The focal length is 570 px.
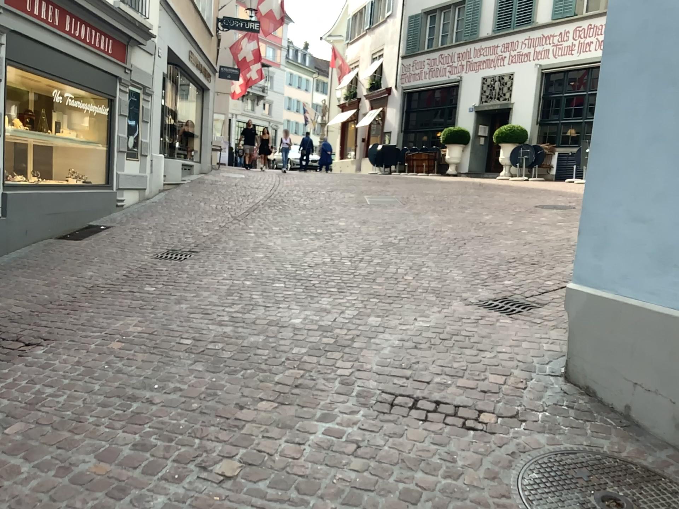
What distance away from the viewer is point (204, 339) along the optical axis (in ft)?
12.4

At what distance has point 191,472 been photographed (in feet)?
7.46

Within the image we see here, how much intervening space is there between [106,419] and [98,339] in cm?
122

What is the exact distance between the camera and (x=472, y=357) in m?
3.46

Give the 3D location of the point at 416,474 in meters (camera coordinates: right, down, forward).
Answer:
(0.33, 0.89, 2.28)

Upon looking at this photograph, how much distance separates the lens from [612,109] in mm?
2930

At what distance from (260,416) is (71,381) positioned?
46.0 inches

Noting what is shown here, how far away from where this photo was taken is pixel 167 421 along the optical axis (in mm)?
2680

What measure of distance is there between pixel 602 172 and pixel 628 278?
1.89 feet

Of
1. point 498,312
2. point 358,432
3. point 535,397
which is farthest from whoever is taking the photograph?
point 498,312

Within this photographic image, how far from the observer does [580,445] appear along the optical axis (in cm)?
253

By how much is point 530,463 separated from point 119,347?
8.42 feet

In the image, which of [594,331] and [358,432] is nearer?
[358,432]

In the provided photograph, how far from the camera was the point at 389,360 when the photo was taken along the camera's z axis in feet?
11.1

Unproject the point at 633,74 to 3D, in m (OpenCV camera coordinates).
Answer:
(1.50, -0.90, 2.82)

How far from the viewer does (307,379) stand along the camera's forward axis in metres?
3.13

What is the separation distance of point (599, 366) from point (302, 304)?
7.54ft

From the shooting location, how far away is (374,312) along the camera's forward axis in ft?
14.2

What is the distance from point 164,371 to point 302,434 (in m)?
1.10

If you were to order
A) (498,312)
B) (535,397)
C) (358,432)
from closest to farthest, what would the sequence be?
(358,432) → (535,397) → (498,312)

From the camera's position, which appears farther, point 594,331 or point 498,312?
point 498,312

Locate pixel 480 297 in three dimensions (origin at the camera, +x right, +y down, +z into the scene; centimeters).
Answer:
(124, 36, 481)
